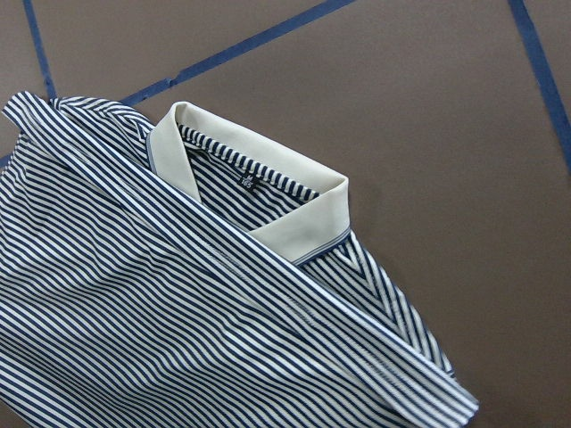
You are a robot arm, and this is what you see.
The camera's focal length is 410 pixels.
The distance between the lens and the surface at (369, 50) is twelve inches.
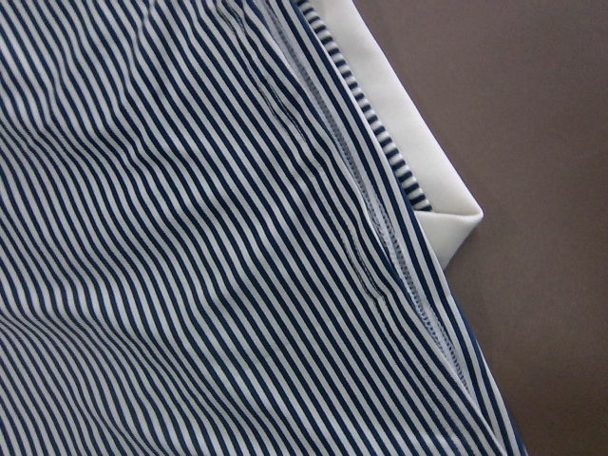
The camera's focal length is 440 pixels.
The distance between the lens and the surface at (169, 312) is nine inches.
